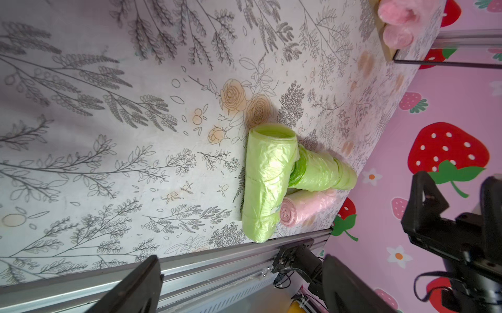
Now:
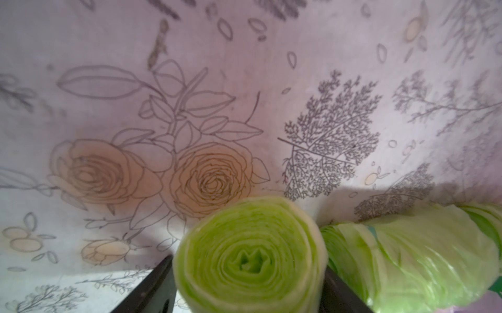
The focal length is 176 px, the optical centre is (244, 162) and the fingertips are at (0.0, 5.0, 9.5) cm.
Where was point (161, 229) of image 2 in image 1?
[237, 130]
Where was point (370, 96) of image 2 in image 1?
[302, 92]
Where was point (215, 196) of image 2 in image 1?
[257, 118]
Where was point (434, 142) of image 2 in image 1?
[317, 119]
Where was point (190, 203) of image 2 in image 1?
[249, 119]
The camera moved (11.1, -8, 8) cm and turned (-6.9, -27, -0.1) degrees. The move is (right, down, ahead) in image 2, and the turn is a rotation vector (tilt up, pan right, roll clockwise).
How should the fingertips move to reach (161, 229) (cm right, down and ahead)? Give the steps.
In image 1: (237, 130)
Lens distortion: small
Corrected for the turn = (237, 130) rotated by (6.9, 27, 0.1) degrees = (326, 103)
Parallax in x = 326 - 161 = 165 px
Pixels from centre = 326 - 244 = 82 px
Depth = (focal length × move right - pixels from centre × move ahead) / parallax = (176 × 11.1 - 82 × 8) / 165 = (1953.6 - 656) / 165 = 1297.6 / 165 = 7.9 cm
Right of the camera ≈ -3.7 cm
Down from the camera ≈ 2.8 cm
Offset = (right, down, depth) - fingertips = (-3.7, 2.8, 7.9) - (0.0, 5.0, 9.5) = (-3.7, -2.2, -1.6) cm
Between the fingers? no
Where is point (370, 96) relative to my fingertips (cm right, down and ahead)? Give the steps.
In image 1: (302, 92)
Lens distortion: small
Corrected for the turn = (302, 92) rotated by (6.9, 27, 0.1) degrees = (432, 34)
Parallax in x = 432 - 370 = 62 px
Pixels from centre = 432 - 244 = 188 px
Depth = (focal length × move right - pixels from centre × move ahead) / parallax = (176 × 11.1 - 188 × 8) / 62 = (1953.6 - 1504) / 62 = 449.6 / 62 = 7.3 cm
Right of the camera = (x - centre x) × depth / focal length = (370 - 244) × 7.3 / 176 = 5.2 cm
Down from the camera = (y - centre y) × depth / focal length = (96 - 162) × 7.3 / 176 = -2.7 cm
Offset = (right, down, depth) - fingertips = (5.2, -2.7, 7.3) - (0.0, 5.0, 9.5) = (5.2, -7.7, -2.2) cm
Between the fingers? no
